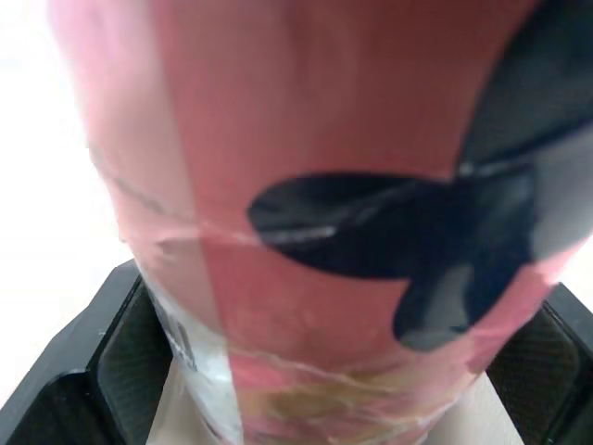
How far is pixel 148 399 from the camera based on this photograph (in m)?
0.07

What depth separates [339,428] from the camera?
0.06m

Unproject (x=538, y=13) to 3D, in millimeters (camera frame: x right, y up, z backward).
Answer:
(25, 21, -36)

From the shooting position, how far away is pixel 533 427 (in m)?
0.06

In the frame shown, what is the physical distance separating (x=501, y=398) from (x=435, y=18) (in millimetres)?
74

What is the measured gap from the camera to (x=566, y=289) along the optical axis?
6.6cm

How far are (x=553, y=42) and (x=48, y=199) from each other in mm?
148

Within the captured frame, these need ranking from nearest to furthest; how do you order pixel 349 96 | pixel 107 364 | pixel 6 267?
pixel 349 96 → pixel 107 364 → pixel 6 267

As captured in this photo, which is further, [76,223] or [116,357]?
[76,223]

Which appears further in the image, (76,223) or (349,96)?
(76,223)

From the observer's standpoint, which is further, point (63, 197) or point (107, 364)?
point (63, 197)

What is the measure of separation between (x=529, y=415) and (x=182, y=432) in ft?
0.23

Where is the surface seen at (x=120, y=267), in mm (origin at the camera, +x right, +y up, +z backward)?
(-35, -10, -73)

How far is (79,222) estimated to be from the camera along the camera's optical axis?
0.12 metres

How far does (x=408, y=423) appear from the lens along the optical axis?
6.5cm

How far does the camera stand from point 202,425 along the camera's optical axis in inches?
3.05

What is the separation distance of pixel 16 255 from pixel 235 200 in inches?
4.06

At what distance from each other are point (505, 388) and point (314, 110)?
0.07 metres

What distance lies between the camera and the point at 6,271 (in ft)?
0.34

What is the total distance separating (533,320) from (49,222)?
139 mm

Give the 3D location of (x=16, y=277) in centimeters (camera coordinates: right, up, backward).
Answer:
(-8.1, -1.8, -10.4)

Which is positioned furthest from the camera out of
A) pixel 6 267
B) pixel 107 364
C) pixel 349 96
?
pixel 6 267

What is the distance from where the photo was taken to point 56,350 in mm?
58
